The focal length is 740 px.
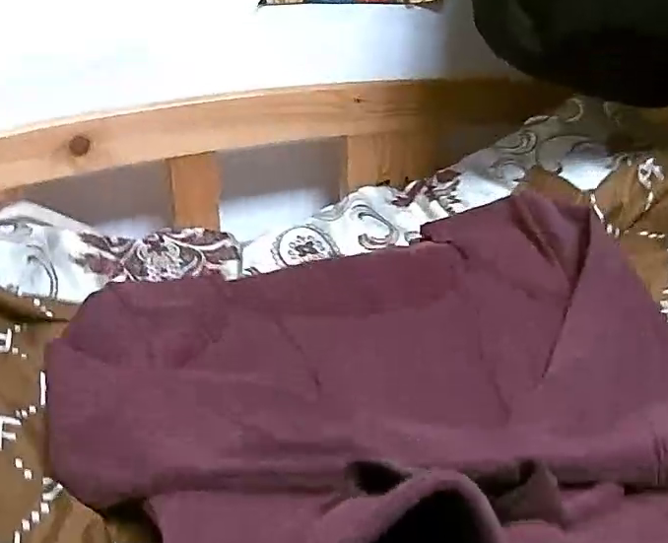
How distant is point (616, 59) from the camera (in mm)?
616

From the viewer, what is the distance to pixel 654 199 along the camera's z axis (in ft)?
2.184

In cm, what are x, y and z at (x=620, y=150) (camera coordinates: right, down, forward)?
(30.6, -14.0, 73.8)

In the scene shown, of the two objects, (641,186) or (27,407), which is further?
(641,186)

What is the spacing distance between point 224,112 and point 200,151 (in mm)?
45

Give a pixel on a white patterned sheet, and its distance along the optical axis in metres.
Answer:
(92, 252), 0.657 metres

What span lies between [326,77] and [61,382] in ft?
1.679

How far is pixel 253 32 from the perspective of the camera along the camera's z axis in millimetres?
784

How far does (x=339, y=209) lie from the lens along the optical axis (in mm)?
768

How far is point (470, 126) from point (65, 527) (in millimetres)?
649

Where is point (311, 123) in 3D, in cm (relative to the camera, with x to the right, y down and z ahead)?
(-2.2, -15.7, 76.1)

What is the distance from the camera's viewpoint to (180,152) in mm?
706

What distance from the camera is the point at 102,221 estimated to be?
0.709m

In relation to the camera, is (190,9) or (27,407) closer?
(27,407)

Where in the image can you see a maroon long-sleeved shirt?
(369,380)

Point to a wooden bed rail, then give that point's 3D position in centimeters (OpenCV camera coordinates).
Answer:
(132, 143), at (-19.1, -12.8, 68.0)

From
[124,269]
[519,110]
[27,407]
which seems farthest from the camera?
[519,110]

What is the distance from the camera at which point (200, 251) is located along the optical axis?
2.311 feet

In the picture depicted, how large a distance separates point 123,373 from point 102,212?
300 mm

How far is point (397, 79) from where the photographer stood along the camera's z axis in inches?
31.62
